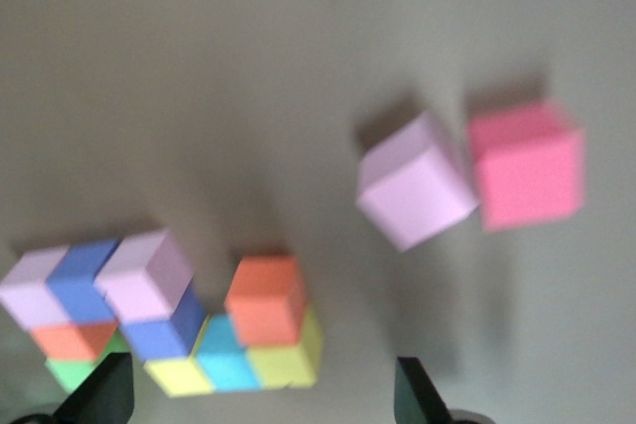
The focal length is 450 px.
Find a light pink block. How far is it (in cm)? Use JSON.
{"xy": [145, 279], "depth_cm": 42.5}
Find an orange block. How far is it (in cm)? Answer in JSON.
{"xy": [268, 297], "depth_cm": 41.3}
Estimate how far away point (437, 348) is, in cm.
49.1
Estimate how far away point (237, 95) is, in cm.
36.5
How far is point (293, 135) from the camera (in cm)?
37.7
